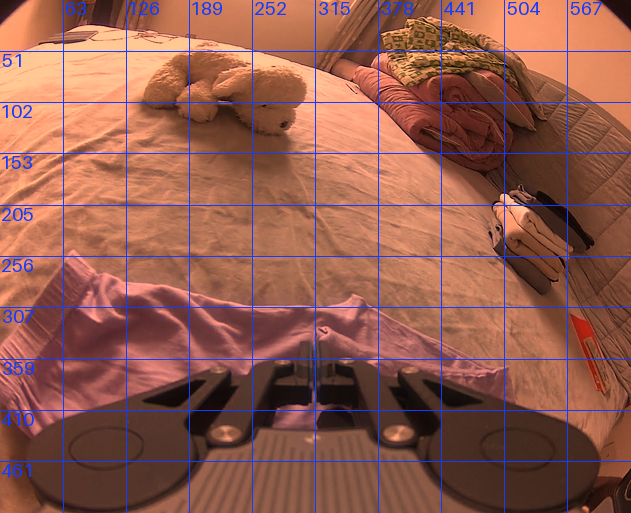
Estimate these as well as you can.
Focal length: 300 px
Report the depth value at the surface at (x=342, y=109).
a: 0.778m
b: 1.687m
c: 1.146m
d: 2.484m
a: 0.778m

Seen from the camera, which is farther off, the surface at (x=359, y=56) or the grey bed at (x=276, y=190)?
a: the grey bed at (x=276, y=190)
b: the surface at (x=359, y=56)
b: the surface at (x=359, y=56)

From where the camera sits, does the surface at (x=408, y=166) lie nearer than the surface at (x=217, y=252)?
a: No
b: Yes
a: No

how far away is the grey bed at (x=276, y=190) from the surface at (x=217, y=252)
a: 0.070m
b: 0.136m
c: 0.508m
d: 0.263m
b: 0.136m

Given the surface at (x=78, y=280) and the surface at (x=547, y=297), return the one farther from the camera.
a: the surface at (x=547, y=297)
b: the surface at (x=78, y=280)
a: the surface at (x=547, y=297)

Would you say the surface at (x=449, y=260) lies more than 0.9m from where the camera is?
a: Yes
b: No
b: No

